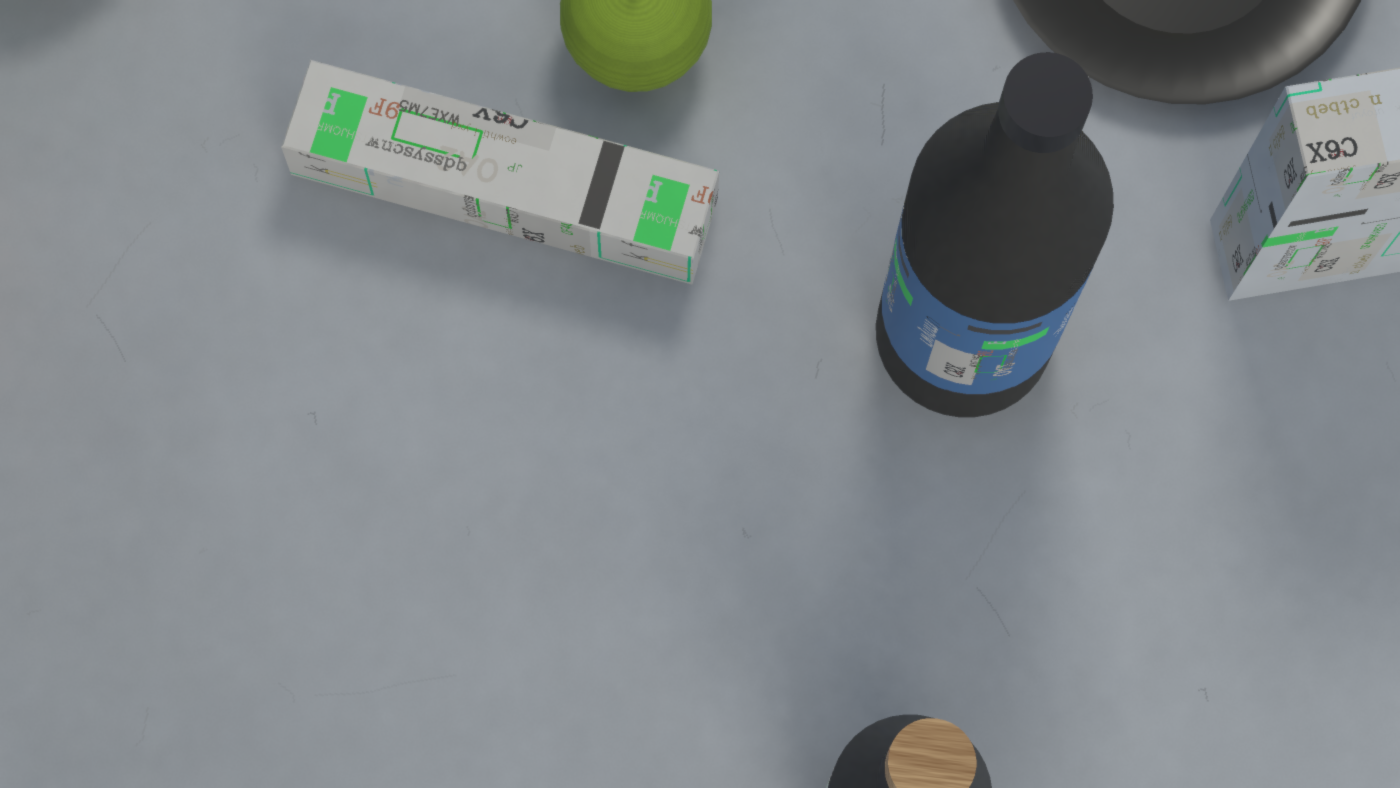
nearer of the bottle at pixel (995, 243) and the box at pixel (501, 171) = bottle
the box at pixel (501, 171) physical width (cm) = 5
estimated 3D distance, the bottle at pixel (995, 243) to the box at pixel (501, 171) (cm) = 27
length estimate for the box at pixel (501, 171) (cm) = 18
